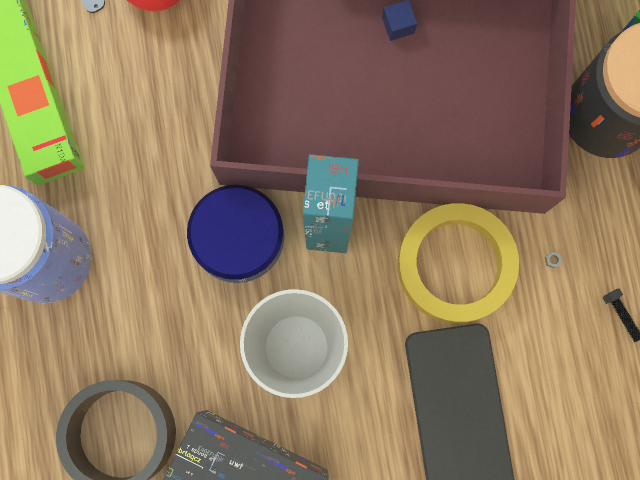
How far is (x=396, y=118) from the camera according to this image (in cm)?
87.0

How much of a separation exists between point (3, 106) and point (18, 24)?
0.254ft

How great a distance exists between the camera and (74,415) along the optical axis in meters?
0.794

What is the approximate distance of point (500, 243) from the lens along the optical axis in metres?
0.831

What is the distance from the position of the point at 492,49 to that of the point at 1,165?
0.470m

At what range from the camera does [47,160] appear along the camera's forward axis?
0.828 meters

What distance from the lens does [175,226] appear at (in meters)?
0.858

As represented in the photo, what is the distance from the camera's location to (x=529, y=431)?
32.65 inches

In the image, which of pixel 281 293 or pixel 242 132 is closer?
pixel 281 293

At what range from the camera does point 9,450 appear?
2.715 ft

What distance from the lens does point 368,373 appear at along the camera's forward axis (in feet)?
2.747

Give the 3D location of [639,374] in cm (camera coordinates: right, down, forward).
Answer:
(28.5, 12.0, 83.7)

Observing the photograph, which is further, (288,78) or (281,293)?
(288,78)

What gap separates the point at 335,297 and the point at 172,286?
0.486ft

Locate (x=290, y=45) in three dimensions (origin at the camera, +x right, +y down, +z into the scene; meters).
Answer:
(-0.028, -0.183, 0.882)

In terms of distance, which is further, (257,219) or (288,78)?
(288,78)

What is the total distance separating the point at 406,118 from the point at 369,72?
0.056 meters
